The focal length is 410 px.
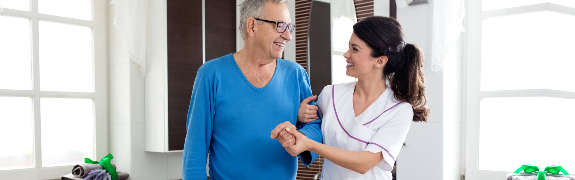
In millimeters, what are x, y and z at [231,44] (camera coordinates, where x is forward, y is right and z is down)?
(2752, -379, -305)

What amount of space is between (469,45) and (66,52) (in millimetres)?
2256

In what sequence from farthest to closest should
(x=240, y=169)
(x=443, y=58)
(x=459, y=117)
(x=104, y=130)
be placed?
(x=104, y=130), (x=459, y=117), (x=443, y=58), (x=240, y=169)

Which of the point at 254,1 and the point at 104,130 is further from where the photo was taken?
the point at 104,130

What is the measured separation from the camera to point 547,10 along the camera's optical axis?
74.7 inches

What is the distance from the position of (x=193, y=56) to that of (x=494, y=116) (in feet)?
5.58

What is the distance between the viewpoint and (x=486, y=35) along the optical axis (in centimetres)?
207

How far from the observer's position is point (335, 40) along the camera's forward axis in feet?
7.38

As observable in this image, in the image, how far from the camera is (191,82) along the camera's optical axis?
2.49 m

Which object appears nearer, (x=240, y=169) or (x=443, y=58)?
(x=240, y=169)

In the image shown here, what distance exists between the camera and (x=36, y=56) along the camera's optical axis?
227cm

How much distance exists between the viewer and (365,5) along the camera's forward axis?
2.13 metres

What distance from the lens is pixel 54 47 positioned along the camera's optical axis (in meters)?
2.36

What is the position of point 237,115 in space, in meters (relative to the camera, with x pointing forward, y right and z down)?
(1.20, -0.15, 0.08)

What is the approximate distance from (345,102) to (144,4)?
5.37 ft

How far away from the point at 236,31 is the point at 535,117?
1.82 meters

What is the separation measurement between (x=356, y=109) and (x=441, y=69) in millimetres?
791

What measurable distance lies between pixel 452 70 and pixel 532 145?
1.72 feet

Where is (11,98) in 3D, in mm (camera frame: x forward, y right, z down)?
(2191, -1478, 46)

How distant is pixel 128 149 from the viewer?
2.42 m

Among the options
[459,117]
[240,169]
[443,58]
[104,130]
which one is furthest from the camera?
[104,130]

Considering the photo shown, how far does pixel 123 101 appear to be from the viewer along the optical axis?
2.46 m

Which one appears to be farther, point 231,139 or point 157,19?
point 157,19
